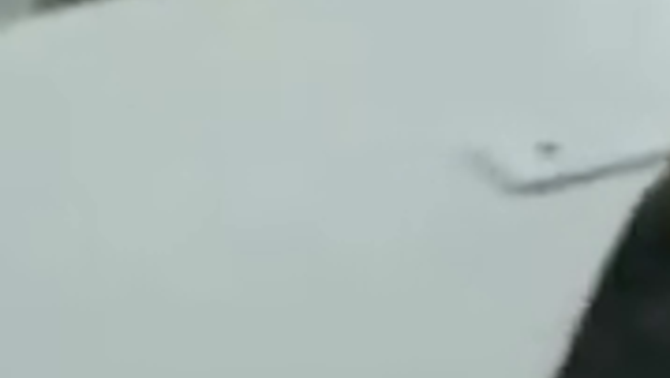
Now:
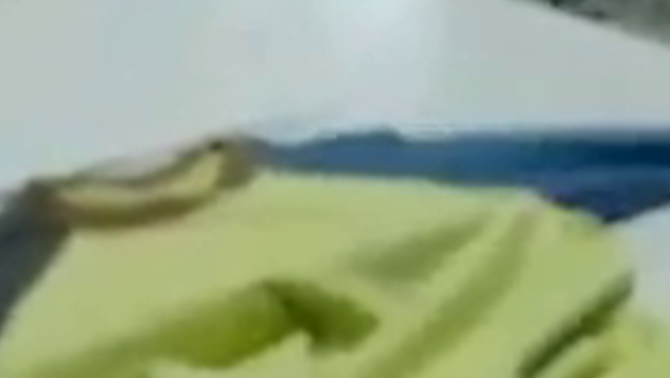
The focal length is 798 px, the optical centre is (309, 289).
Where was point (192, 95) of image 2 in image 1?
out of view
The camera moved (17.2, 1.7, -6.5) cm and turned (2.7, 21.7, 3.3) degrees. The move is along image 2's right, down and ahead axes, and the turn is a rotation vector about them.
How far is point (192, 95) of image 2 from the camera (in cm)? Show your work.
Same point in image 1: out of view, so can't triangulate
Depth by eye ≈ 56.3 cm
